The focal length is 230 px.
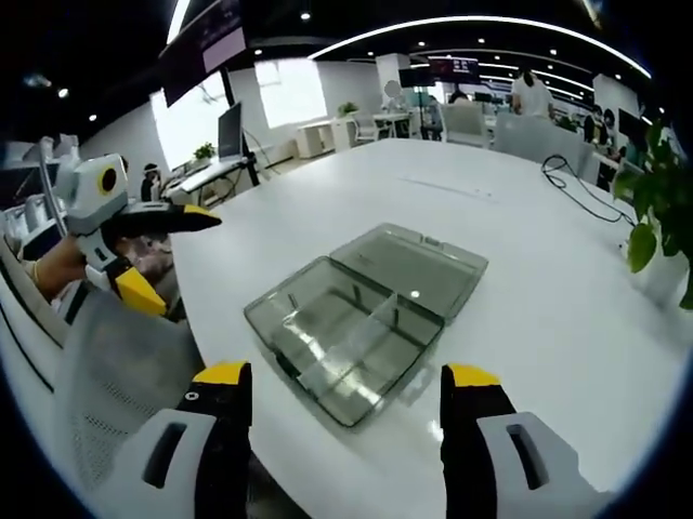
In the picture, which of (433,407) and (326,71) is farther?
(326,71)

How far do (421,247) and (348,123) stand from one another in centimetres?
371.1

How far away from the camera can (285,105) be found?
397.8 cm

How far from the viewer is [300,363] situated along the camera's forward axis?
0.210 metres

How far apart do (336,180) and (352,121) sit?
3.289m

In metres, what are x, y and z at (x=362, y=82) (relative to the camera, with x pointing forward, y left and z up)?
(4.549, -0.379, 4.716)

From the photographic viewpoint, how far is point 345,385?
18.6 cm

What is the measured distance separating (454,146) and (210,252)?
102.4cm

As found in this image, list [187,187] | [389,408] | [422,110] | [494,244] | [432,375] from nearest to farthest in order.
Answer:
[432,375]
[389,408]
[494,244]
[187,187]
[422,110]

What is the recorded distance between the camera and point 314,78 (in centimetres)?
397.1

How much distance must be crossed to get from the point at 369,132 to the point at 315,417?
3725 mm

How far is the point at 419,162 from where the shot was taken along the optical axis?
26.59 inches

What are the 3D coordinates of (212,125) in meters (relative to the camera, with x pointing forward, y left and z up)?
(3.258, 2.607, 2.681)

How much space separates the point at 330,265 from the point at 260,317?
10.1 cm

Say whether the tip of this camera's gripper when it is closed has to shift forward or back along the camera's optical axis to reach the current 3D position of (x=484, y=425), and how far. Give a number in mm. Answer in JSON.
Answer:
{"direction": "back", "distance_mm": 52}

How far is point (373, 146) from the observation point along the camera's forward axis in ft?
3.284

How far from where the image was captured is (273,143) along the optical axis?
4.235 meters

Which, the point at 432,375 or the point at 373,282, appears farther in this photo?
the point at 373,282

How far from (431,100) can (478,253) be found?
12.471ft

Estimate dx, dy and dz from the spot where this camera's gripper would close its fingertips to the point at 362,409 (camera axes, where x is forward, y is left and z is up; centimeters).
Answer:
(4.0, -0.8, -6.1)

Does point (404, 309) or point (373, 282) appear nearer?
point (404, 309)

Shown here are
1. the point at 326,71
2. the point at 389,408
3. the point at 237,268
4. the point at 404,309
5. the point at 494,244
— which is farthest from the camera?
the point at 326,71

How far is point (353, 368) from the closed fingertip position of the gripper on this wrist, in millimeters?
81

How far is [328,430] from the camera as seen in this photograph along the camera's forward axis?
0.154 metres

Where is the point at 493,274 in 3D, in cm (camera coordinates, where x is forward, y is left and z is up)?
(25.8, -19.2, -1.3)

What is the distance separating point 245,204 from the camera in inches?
24.61

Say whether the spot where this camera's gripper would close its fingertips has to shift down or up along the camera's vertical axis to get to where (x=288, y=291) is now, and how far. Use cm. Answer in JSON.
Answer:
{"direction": "up", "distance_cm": 3.2}
